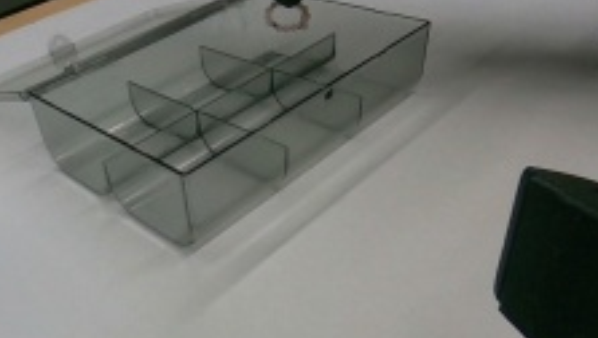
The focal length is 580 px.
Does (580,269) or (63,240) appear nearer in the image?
(580,269)

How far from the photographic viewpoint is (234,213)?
269 mm

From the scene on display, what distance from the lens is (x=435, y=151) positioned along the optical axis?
0.318m

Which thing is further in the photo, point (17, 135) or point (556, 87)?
point (556, 87)

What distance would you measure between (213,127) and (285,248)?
0.100 metres

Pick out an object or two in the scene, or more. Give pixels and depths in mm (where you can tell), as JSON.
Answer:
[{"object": "box", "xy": [269, 183], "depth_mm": 281}, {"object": "bead ring", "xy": [288, 17]}]

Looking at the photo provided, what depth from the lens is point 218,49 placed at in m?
0.387

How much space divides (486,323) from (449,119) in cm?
14.7

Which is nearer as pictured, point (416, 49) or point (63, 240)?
point (63, 240)

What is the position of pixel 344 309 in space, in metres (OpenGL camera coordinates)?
(0.017, -0.055, -0.228)

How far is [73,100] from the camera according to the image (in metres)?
0.309

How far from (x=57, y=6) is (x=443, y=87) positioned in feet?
1.243

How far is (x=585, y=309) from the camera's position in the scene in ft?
0.279

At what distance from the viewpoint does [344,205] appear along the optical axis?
28.3cm

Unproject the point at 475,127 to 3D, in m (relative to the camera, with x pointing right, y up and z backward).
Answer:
(0.092, 0.021, -0.337)

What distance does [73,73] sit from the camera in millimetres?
306

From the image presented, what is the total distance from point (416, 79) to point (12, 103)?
264mm

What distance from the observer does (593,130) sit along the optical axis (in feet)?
1.087
